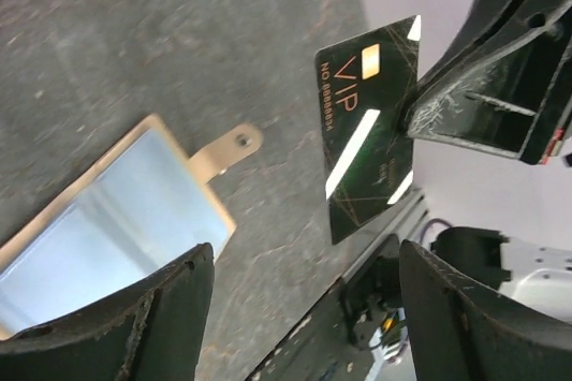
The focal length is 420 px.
gripper lateral delta to the black card seen at (x=367, y=71) ... 2.3 centimeters right
fingers to the black card seen at (x=367, y=71) forward along the gripper's axis ... 5.3 centimeters
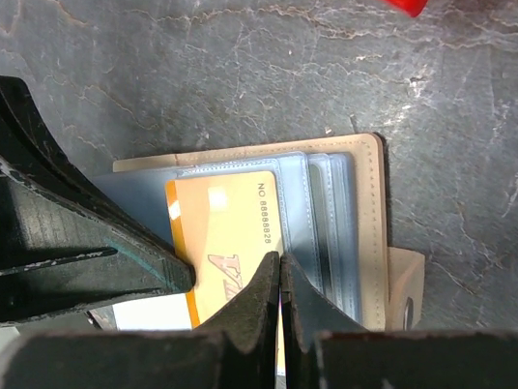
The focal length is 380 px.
gripper lateral delta to the beige card holder seen at (x=362, y=147) ... 3.0 centimeters right
fingers to the beige card holder seen at (x=362, y=147) forward along the gripper's axis ... 2.2 centimeters
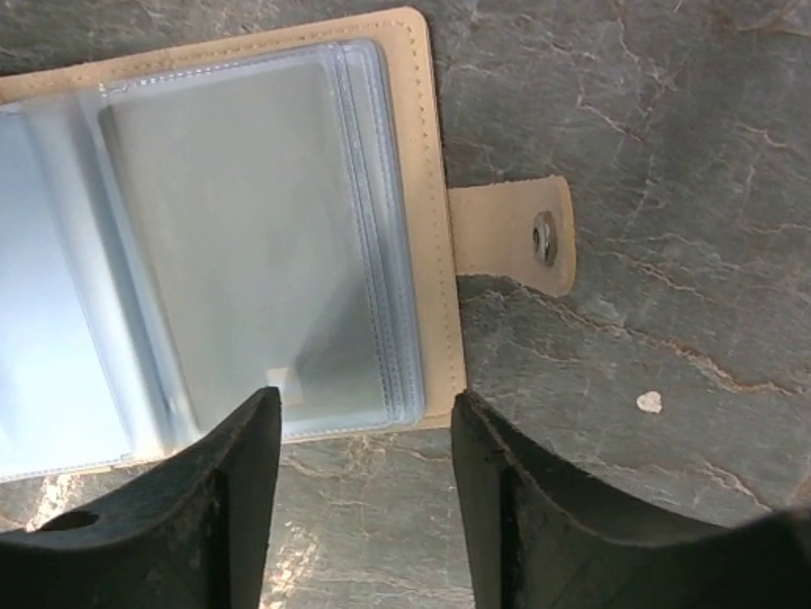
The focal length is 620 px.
gripper lateral delta to the beige cover seen at (x=492, y=219) ... 3.1 centimeters right
fingers to the beige cover seen at (x=492, y=219) forward along the gripper's axis ... 3.3 centimeters
